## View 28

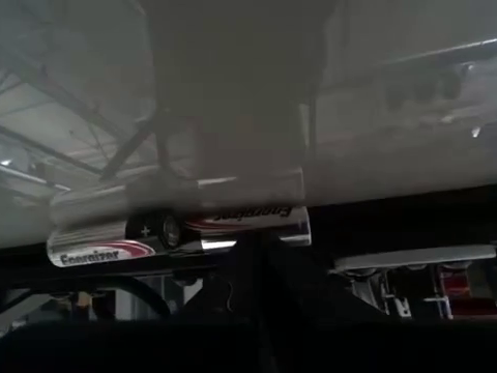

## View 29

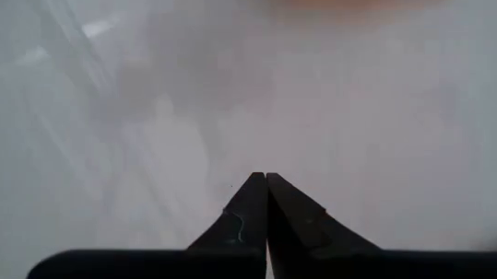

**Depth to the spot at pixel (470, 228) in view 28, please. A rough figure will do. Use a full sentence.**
Relative to the camera, the spot at pixel (470, 228) in view 28 sits at a depth of 117 millimetres.

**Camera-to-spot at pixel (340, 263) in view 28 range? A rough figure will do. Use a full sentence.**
The camera sees the spot at pixel (340, 263) in view 28 at a depth of 122 millimetres.

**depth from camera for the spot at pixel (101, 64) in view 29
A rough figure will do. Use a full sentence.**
The estimated depth of the spot at pixel (101, 64) in view 29 from the camera is 179 millimetres.

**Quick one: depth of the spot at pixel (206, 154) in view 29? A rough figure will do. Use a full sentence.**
From the look of it, the spot at pixel (206, 154) in view 29 is 208 millimetres from the camera.

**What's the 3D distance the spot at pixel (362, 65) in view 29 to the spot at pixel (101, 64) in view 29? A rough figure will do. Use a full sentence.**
A straight line from the spot at pixel (362, 65) in view 29 to the spot at pixel (101, 64) in view 29 would be 171 millimetres long.

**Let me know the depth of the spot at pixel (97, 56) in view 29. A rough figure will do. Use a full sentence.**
The image puts the spot at pixel (97, 56) in view 29 at a depth of 177 millimetres.

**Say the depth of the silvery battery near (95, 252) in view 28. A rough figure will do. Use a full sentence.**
The depth of the silvery battery near (95, 252) in view 28 is 121 millimetres.

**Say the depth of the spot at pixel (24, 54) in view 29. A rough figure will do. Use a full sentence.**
The estimated depth of the spot at pixel (24, 54) in view 29 from the camera is 169 millimetres.

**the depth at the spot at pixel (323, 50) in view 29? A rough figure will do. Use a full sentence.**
The distance from the camera to the spot at pixel (323, 50) in view 29 comes out to 201 millimetres.

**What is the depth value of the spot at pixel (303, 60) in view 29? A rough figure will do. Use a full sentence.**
The camera depth at the spot at pixel (303, 60) in view 29 is 201 millimetres.

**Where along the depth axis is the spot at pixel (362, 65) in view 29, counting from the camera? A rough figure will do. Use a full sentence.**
The z-distance from the camera to the spot at pixel (362, 65) in view 29 is 209 millimetres.

